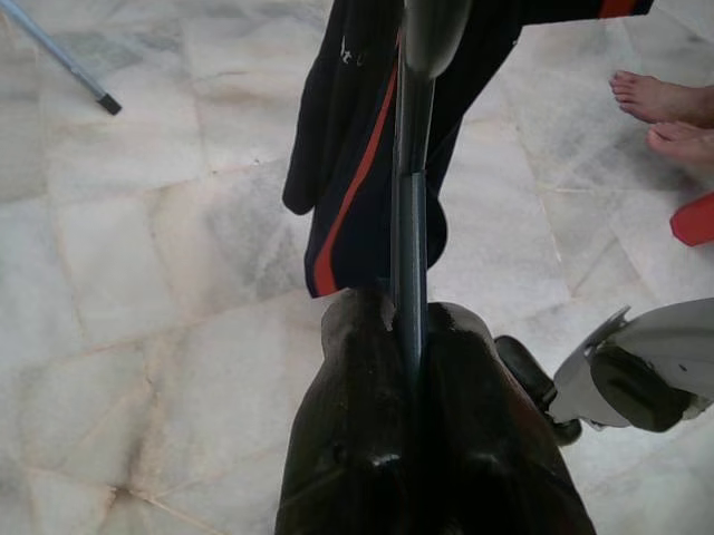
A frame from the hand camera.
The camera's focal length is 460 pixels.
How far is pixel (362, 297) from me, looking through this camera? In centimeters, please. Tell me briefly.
About 8.6 cm.
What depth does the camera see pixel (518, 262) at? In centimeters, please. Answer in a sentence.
Pixel (518, 262) sits about 81.0 cm away.
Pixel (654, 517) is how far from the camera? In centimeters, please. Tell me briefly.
70.3 cm from the camera.
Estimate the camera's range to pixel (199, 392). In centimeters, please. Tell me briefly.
Around 70.8 cm.
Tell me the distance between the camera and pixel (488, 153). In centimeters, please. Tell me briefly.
Estimated at 86.9 cm.
